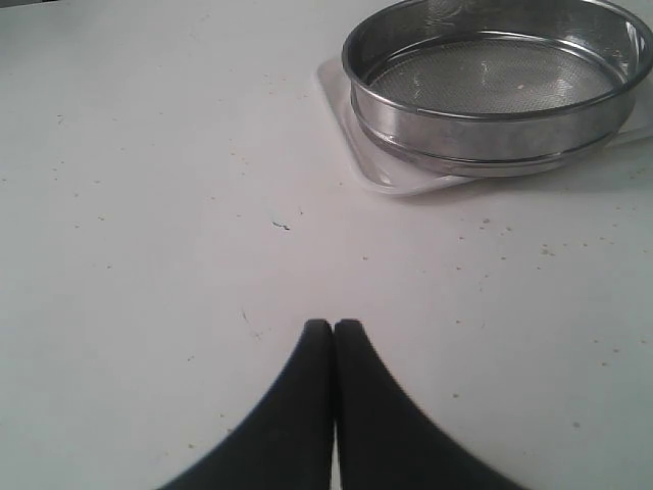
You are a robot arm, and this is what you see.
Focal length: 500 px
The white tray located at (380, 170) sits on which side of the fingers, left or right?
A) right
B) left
A
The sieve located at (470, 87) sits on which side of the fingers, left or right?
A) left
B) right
B
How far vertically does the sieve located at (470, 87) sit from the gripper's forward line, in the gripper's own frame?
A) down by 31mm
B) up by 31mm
B
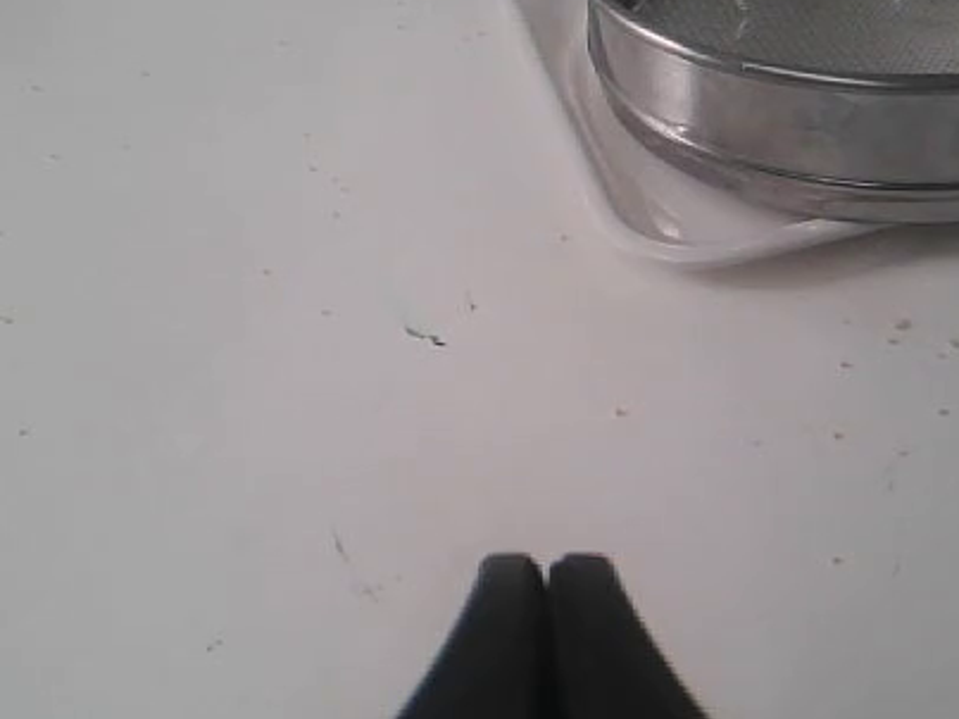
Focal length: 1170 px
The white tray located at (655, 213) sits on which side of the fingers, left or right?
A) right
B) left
A
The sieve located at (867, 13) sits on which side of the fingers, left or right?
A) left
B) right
B
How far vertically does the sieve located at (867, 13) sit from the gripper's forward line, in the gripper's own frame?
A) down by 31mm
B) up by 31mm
B
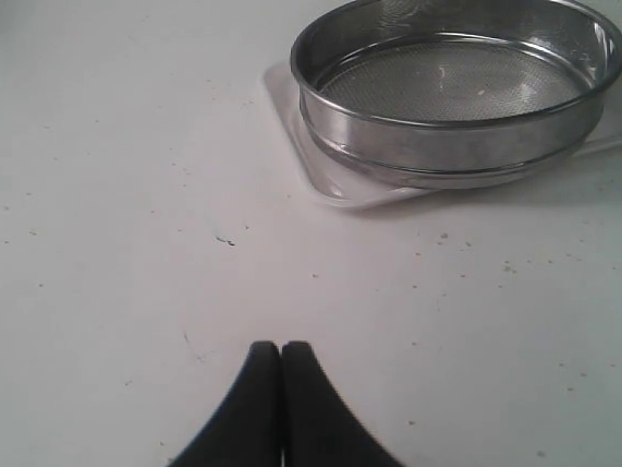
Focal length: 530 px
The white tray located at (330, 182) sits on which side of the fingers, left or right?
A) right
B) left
A
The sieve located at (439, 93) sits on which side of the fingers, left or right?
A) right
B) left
A
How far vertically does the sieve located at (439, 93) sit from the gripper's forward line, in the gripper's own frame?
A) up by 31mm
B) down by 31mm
A
